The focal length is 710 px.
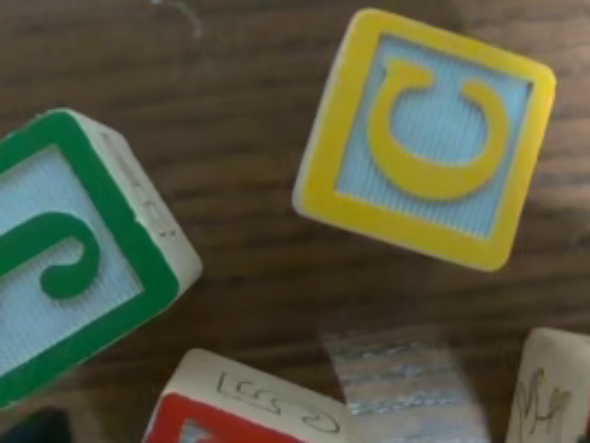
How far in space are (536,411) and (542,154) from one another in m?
0.045

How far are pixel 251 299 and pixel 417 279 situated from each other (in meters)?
0.030

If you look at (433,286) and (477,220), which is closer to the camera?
(477,220)

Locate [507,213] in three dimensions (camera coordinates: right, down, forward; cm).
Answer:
(2.9, -0.1, 9.6)

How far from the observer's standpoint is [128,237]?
0.307 feet

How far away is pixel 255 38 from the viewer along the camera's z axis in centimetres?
12.5

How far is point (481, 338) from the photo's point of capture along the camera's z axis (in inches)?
4.99

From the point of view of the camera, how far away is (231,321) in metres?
0.125

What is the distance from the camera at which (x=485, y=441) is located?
127mm

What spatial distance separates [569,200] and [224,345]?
0.067 m

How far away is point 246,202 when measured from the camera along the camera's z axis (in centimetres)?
12.5

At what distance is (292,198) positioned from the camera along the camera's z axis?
0.125 meters

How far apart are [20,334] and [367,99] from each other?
0.055m

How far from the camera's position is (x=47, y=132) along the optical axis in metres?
0.093

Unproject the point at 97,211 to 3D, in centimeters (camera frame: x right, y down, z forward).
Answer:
(-2.6, -0.1, 9.4)

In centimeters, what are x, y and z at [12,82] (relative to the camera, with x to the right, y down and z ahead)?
(-4.9, -2.4, 12.3)

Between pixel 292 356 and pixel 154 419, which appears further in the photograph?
pixel 292 356

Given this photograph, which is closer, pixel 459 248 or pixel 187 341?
pixel 459 248

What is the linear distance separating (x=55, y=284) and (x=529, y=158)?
2.56 inches

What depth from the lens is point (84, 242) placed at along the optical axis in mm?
93

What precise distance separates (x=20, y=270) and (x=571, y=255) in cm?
9.2
